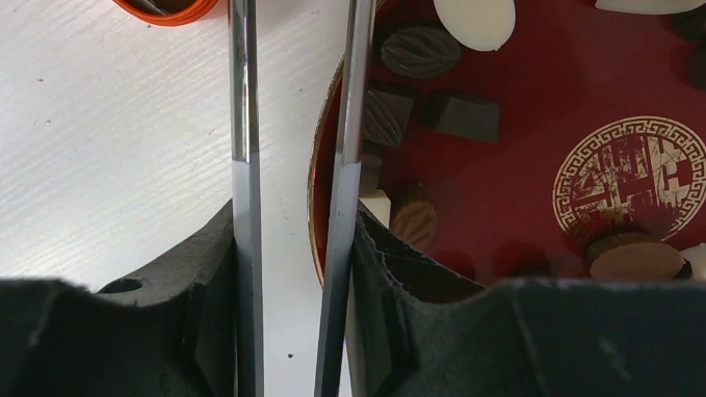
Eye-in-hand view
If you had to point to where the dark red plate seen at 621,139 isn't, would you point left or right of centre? left
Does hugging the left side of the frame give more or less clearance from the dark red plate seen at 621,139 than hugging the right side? more
